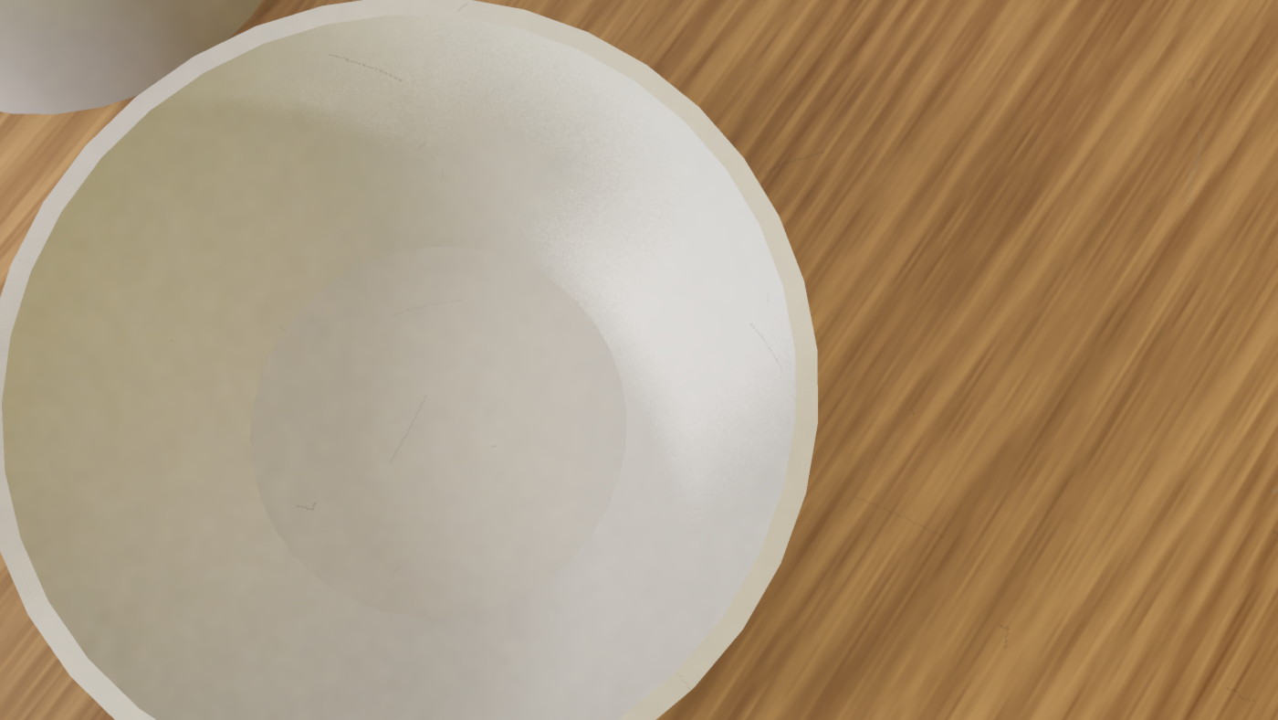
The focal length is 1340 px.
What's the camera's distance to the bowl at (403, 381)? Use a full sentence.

The bowl at (403, 381) sits 21.8 centimeters from the camera.

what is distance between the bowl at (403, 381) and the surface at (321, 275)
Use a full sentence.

Measured in 3D, the distance from the bowl at (403, 381) to the surface at (321, 275) is 2.2 centimeters.

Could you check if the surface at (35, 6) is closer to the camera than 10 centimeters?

Nope

